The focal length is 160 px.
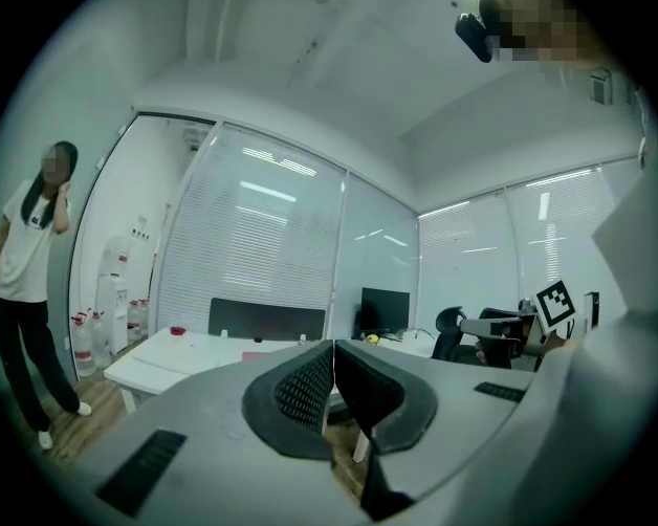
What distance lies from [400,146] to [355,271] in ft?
7.318

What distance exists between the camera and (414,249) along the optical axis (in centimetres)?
188.1

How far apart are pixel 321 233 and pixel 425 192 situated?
171.9cm

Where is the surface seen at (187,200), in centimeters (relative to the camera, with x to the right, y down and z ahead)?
(-92.9, -41.0, 79.2)

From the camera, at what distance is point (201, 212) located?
842 millimetres

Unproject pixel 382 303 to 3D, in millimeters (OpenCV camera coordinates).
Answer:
(464, 348, 1300)

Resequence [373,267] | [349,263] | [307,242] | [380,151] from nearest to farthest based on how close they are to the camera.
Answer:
1. [307,242]
2. [349,263]
3. [373,267]
4. [380,151]

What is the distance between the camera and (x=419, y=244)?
193.2 centimetres

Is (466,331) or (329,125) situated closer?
(466,331)

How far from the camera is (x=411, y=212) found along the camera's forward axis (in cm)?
194.4

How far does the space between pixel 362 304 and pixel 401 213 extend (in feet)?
4.271

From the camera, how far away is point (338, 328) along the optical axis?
4.121 ft

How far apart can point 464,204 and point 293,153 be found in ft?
6.301

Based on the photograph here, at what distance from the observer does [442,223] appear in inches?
66.50

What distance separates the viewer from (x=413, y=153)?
6.952ft

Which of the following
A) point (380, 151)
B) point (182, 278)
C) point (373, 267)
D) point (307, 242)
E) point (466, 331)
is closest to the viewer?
point (466, 331)

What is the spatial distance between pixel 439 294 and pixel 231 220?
212.8 centimetres

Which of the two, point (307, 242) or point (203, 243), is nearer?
point (203, 243)

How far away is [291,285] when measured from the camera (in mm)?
1107

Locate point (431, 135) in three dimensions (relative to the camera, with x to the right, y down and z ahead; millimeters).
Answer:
(1600, -2003, 1825)

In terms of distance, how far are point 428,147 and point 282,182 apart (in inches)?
92.28

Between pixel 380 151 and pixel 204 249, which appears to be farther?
pixel 380 151

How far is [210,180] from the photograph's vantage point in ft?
2.848
